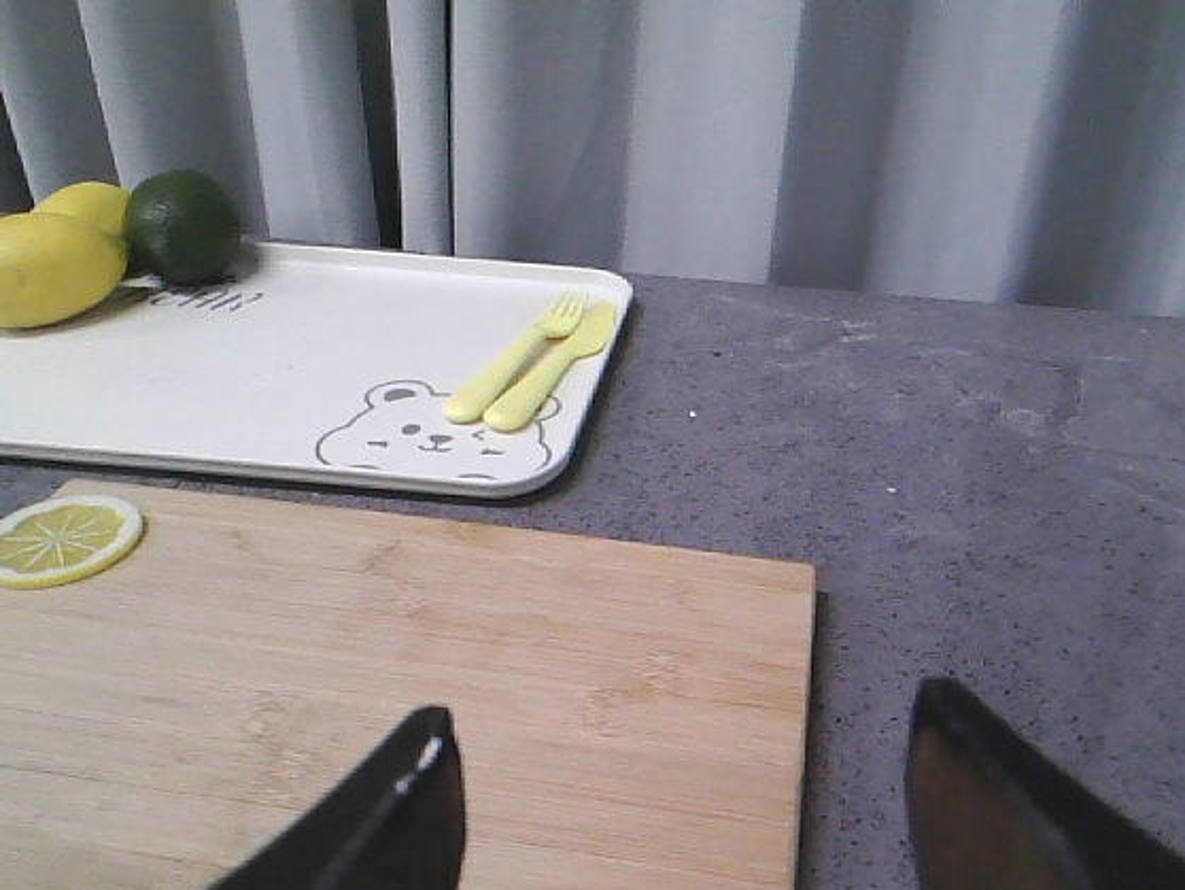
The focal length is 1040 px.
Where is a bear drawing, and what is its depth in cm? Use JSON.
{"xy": [404, 434], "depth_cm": 52.5}
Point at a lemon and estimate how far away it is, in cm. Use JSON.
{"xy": [58, 264], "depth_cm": 58.8}
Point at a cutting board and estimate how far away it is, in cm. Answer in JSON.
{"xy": [192, 691], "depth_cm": 35.5}
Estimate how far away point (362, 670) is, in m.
0.366
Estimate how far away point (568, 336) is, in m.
0.622
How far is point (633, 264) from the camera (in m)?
0.765
